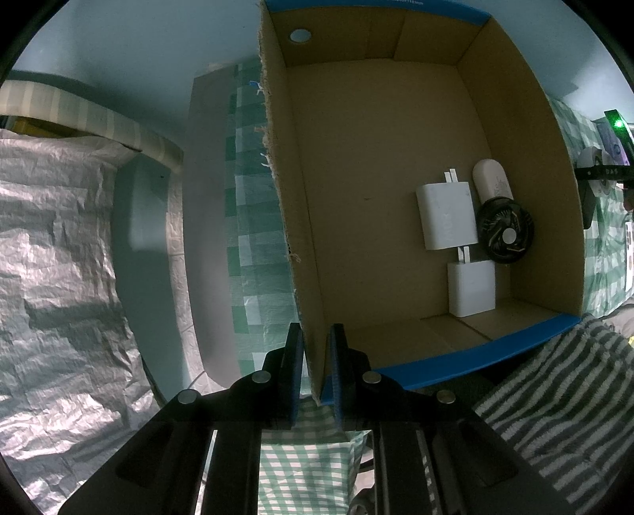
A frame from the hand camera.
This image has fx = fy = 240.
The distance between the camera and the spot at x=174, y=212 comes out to 20.7 in.
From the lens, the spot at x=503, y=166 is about 7.4 in away.
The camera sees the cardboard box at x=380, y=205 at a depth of 8.8 in.
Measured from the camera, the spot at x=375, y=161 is 8.6 in away.
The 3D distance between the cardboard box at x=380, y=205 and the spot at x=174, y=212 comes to 20.2 in.
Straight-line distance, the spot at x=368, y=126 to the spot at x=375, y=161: 1.5 in.
